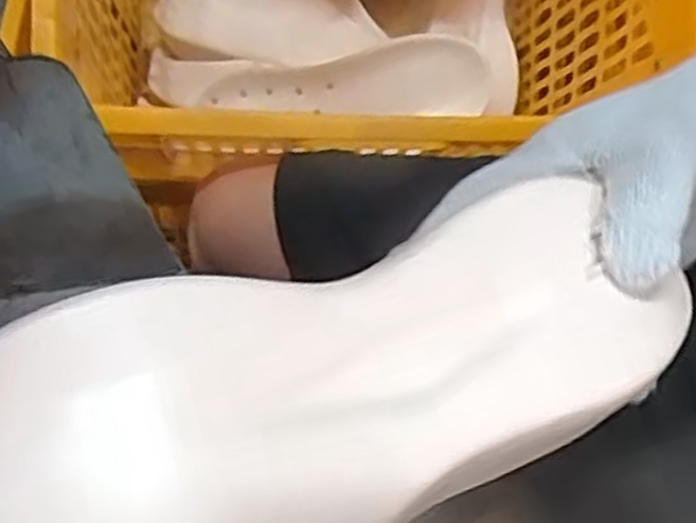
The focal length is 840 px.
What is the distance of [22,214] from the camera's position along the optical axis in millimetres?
555

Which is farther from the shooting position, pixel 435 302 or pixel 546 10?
pixel 546 10

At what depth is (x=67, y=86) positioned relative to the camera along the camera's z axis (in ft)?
1.507

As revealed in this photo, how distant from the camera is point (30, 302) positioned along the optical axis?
636 millimetres

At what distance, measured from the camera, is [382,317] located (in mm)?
284

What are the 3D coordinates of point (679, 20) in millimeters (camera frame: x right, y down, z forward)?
(236, -171, 633)

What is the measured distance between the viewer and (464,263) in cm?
29.8

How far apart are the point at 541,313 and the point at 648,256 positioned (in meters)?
0.042

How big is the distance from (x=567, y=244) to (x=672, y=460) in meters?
0.155

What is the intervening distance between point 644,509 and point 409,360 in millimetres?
180

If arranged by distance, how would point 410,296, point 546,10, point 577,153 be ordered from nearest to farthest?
point 410,296 < point 577,153 < point 546,10

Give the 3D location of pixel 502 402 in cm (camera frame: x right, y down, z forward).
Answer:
(5.1, 4.7, 28.2)

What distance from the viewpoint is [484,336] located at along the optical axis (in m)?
0.291

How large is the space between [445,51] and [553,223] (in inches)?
19.97

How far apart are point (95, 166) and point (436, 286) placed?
11.80 inches

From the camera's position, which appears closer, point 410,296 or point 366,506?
point 366,506

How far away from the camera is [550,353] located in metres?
0.293

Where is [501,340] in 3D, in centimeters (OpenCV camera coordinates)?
(5.2, 2.7, 29.2)

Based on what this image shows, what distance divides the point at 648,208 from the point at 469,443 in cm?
10.7

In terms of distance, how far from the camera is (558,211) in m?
0.314

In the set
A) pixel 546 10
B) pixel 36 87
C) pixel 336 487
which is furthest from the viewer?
pixel 546 10

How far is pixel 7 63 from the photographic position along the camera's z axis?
0.441m

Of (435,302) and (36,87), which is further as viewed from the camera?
(36,87)
